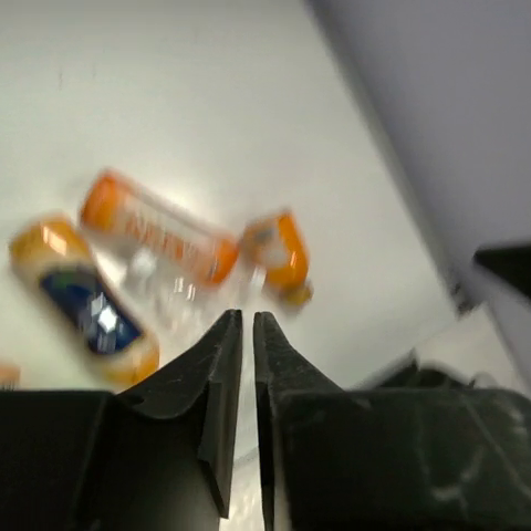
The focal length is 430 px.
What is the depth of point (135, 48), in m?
0.598
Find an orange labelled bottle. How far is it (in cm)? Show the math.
Position in the image: (120, 209)
Edge pixels: (89, 194), (229, 271)
Apparent size = √((229 − 89)² + (271 − 194)²) = 160 px
Actual size ≈ 17.1 cm
Depth = focal length × actual size / apparent size = 430 × 17.1 / 160 = 46.0 cm
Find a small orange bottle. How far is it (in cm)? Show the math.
Position in the image: (272, 242)
Edge pixels: (262, 218), (296, 306)
Apparent size = √((296 − 262)² + (306 − 218)²) = 94 px
Actual size ≈ 12.0 cm
Depth = focal length × actual size / apparent size = 430 × 12.0 / 94 = 54.9 cm
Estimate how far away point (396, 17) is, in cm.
69.5
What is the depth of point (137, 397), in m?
0.075
